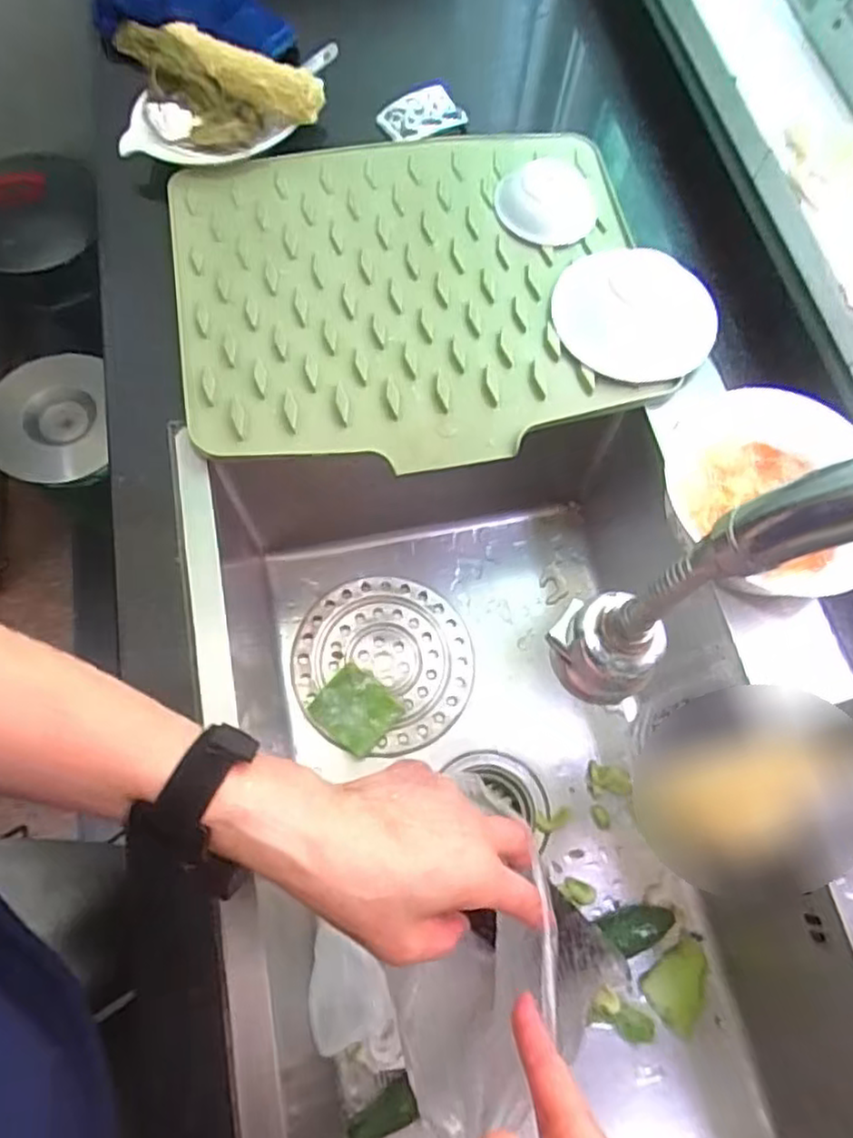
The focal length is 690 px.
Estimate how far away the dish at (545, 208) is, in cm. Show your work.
Edge pixels: (493, 203), (595, 203)
Real span ≈ 9.1 cm
Span in pixels = 595 - 493 = 102 px
Depth = focal length × real span / span in pixels = 690 × 9.1 / 102 = 61.6 cm
